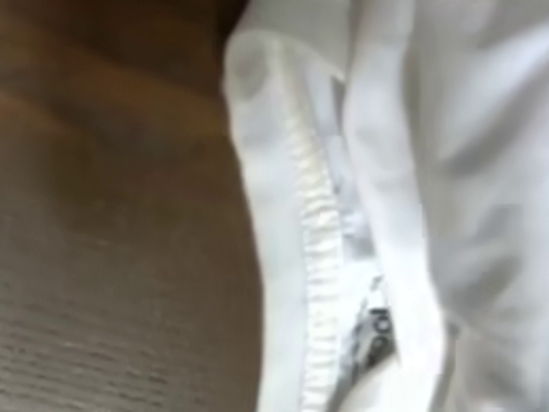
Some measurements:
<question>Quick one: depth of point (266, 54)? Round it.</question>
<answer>It's about 17 cm away.</answer>
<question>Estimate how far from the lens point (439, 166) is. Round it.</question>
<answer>Close to 16 cm.</answer>
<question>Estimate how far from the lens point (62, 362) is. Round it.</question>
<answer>About 17 cm.</answer>
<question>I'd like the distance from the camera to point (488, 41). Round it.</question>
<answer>Close to 16 cm.</answer>
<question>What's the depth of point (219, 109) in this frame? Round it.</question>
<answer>18 cm from the camera.</answer>
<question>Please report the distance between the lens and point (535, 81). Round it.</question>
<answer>The camera is 16 cm from point (535, 81).</answer>
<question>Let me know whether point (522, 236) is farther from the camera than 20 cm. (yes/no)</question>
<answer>No.</answer>
